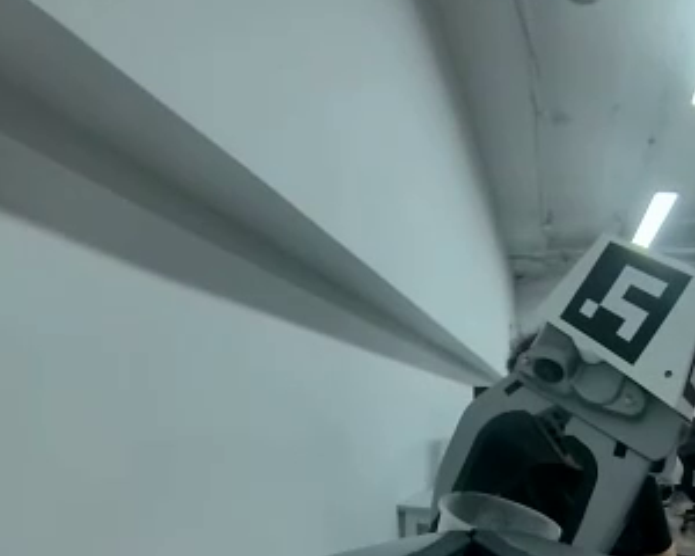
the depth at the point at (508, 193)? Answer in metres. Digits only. 3.689
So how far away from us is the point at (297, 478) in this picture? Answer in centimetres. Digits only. 79.6
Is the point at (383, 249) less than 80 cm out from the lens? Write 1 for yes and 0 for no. 0
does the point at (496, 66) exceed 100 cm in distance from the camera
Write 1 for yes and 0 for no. 1
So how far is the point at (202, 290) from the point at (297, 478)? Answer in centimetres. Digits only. 48.6
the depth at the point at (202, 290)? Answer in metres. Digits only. 0.681
